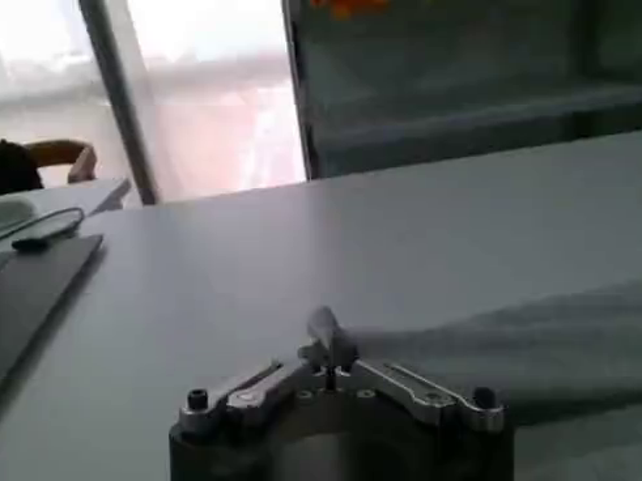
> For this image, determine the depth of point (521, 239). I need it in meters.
About 0.399 m from the camera.
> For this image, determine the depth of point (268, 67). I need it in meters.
About 1.587 m from the camera.
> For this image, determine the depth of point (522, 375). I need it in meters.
About 0.254 m from the camera.
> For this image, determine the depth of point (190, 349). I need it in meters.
About 0.315 m from the camera.
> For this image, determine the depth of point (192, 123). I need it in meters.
About 1.674 m from the camera.
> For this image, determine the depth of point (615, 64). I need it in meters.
About 1.338 m from the camera.
